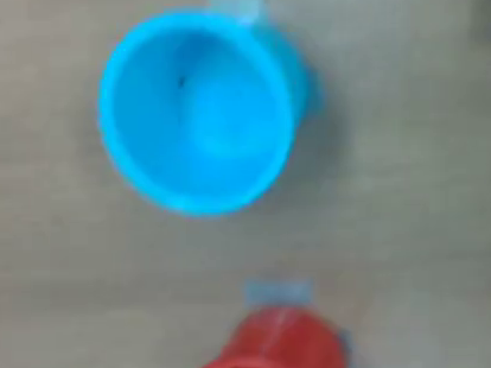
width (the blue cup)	100mm
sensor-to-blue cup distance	429mm
